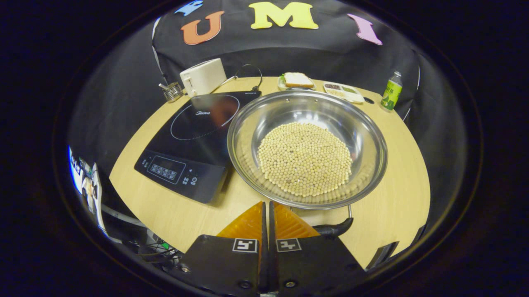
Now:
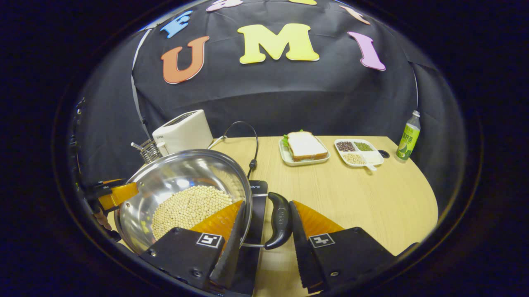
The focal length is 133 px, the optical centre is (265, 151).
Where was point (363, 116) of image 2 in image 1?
[357, 74]
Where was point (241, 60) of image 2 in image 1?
[252, 26]
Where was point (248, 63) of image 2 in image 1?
[258, 28]
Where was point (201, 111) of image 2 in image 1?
[218, 59]
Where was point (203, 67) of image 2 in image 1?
[220, 31]
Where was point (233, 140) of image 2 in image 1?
[242, 79]
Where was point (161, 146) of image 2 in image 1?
[186, 80]
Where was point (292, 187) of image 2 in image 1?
hidden
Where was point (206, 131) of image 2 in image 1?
[222, 72]
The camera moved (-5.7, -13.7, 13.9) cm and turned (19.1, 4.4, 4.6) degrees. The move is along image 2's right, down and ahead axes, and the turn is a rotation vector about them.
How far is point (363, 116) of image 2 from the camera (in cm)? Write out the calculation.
Match in image 1: (357, 74)
Lens distortion: too large to triangulate
Depth by eye: about 53.0 cm
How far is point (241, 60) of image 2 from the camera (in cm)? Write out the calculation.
Match in image 1: (252, 26)
Lens distortion: too large to triangulate
Depth by eye: about 46.2 cm
